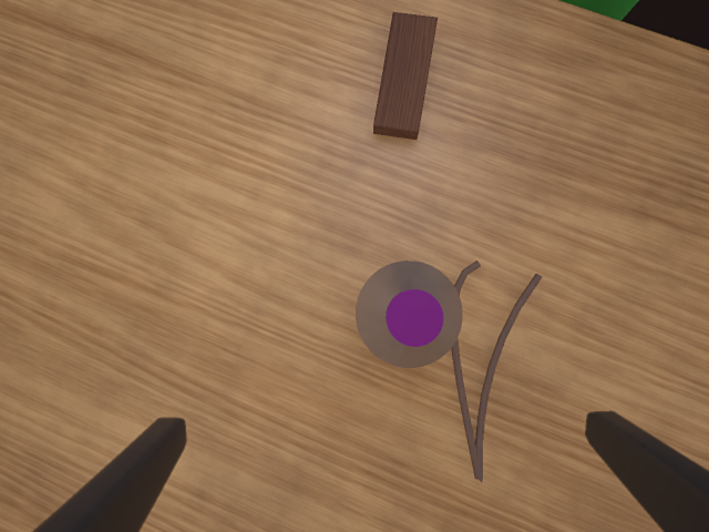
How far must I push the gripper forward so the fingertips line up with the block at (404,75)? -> 29.3 centimeters
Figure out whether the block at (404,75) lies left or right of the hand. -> right
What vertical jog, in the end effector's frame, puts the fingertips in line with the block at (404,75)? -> 15.9 centimeters up
